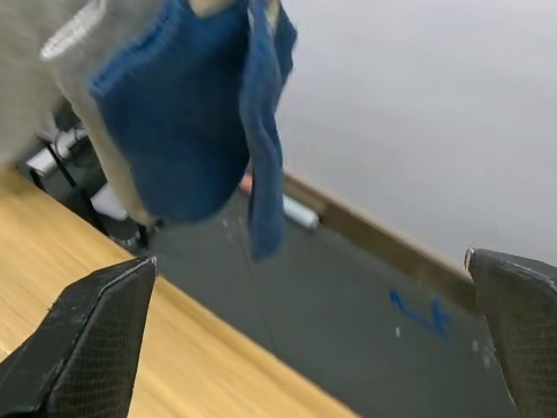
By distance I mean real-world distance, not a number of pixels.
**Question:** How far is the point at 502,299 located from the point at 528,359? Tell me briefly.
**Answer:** Roughly 13mm.

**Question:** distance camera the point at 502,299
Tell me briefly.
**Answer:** About 89mm.

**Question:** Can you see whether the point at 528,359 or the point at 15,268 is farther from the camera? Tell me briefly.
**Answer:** The point at 15,268 is farther.

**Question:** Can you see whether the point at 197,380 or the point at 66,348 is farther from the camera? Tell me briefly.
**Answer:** The point at 197,380, I'd say.

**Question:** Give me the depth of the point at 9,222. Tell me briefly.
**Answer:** That's 328mm.

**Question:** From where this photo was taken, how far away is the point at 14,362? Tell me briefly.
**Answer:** I'd say 62mm.

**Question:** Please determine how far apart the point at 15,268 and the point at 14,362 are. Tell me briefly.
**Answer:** About 278mm.

